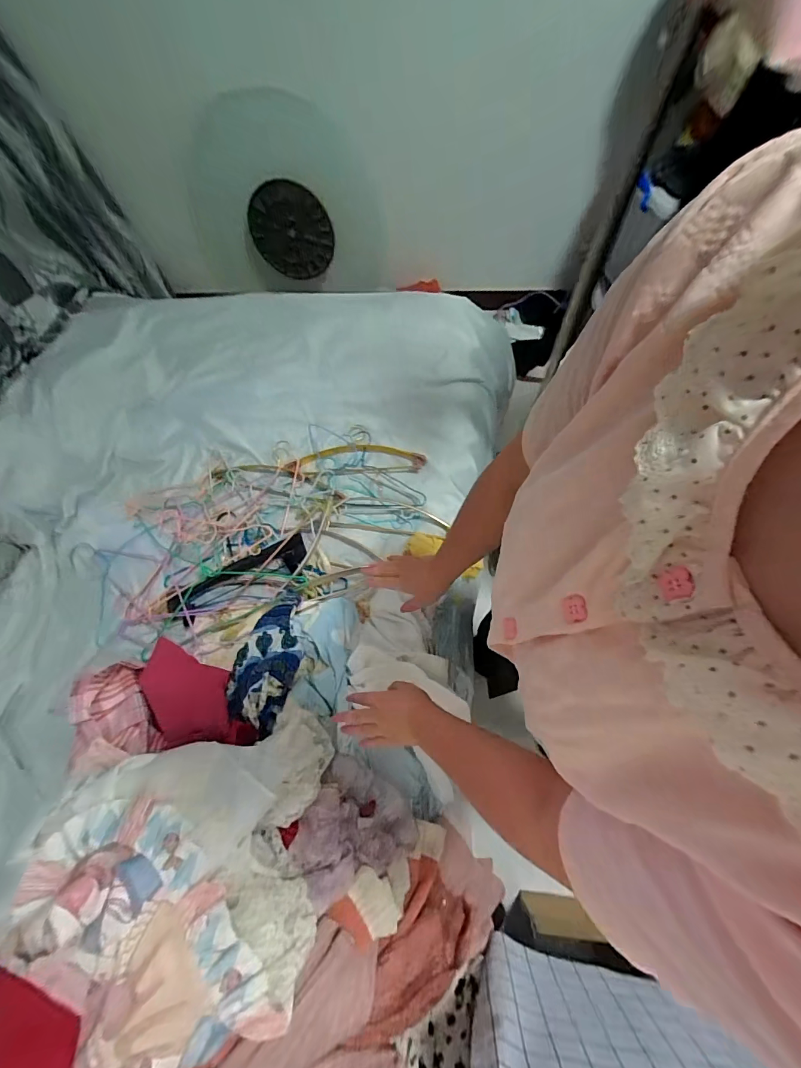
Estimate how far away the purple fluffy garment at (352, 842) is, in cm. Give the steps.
Opposite edges: (307, 889), (407, 803)
Physical size ≈ 21.3 cm
Apparent size = √((407 - 307)² + (889 - 803)²) = 132 px
Focal length ≈ 390 px
Depth = focal length · physical size / apparent size = 390 · 21.3 / 132 = 62.9 cm
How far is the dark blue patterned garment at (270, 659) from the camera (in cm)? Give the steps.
Opposite edges: (298, 598), (240, 721)
Physical size ≈ 25.9 cm
Apparent size = √((298 - 240)² + (721 - 598)²) = 136 px
Depth = focal length · physical size / apparent size = 390 · 25.9 / 136 = 74.3 cm
